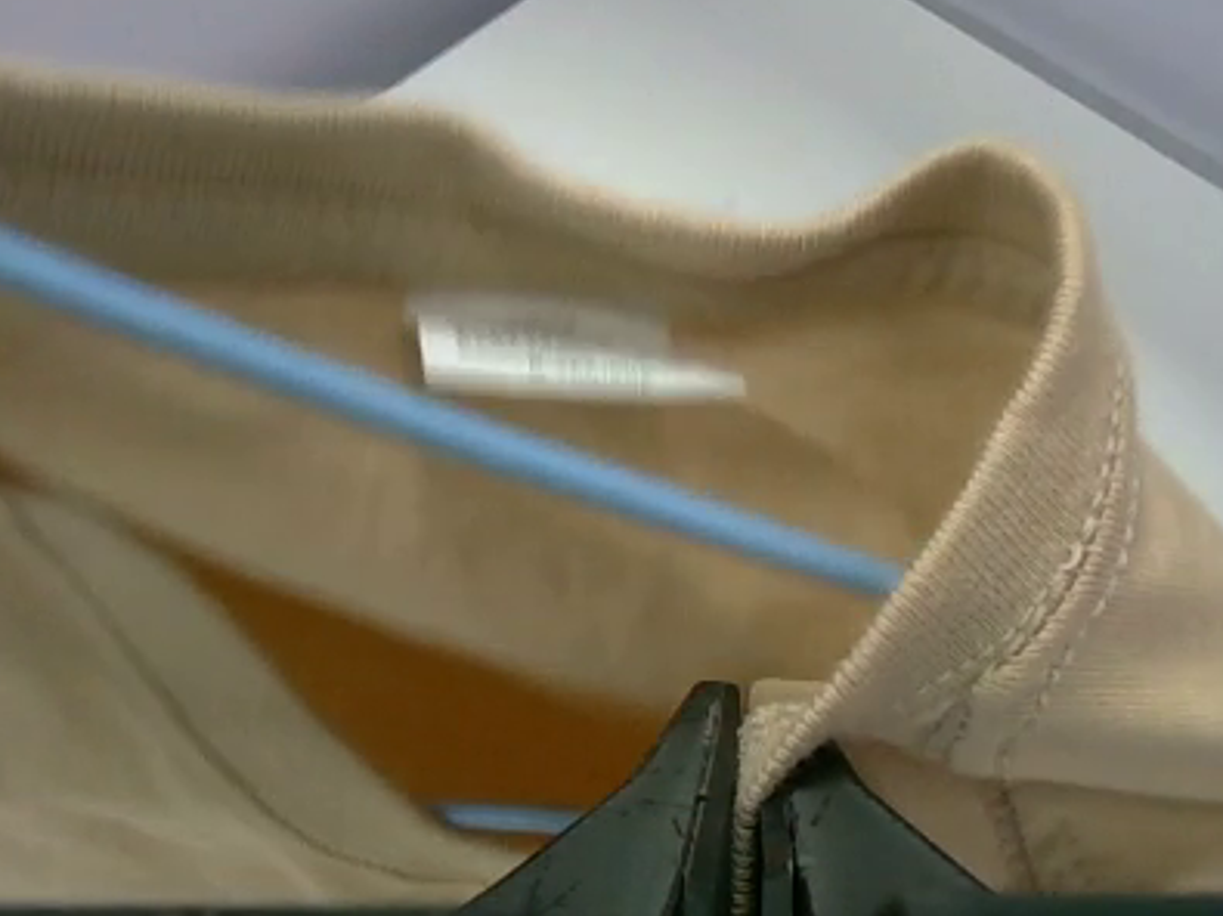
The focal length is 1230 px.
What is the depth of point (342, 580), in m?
0.15
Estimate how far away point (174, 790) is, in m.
0.17
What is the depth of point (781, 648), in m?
0.14
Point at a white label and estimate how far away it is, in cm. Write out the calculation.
Pixel: (484, 345)
Endpoints: (573, 400), (580, 308)
Size in the image = √((580 - 573)² + (400 - 308)²) = 92 px
Actual size ≈ 1.0 cm
Depth = focal length × actual size / size in the image = 1230 × 1.0 / 92 = 13.4 cm
